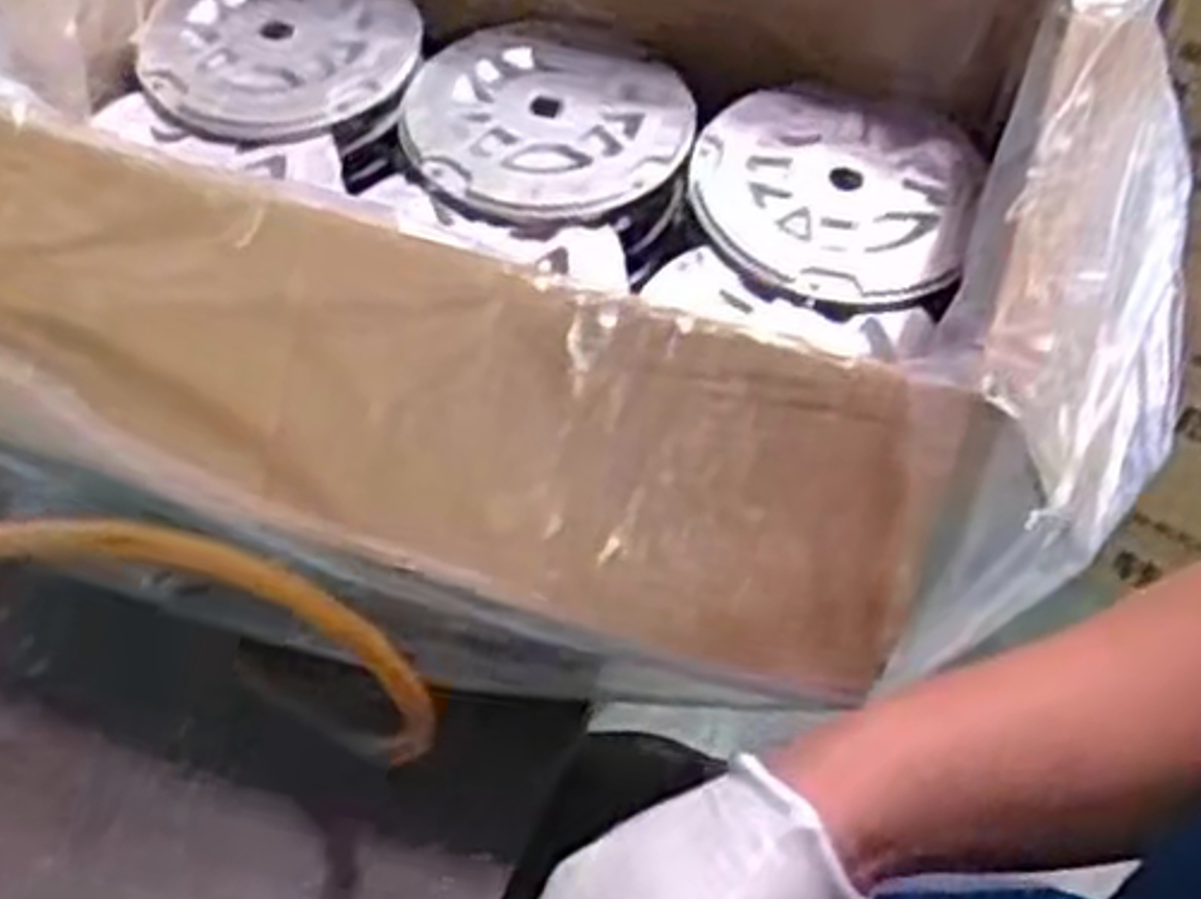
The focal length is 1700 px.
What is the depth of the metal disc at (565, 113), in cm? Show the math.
Edge pixels: (397, 126), (698, 126)
Actual size ≈ 14.5 cm
Size in pixels = 698 - 397 = 301 px
Distance from the camera = focal length * actual size / size in pixels = 1700 * 14.5 / 301 = 81.9 cm
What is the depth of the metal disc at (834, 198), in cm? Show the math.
Edge pixels: (687, 187), (982, 187)
Actual size ≈ 13.4 cm
Size in pixels = 982 - 687 = 295 px
Distance from the camera = focal length * actual size / size in pixels = 1700 * 13.4 / 295 = 77.2 cm
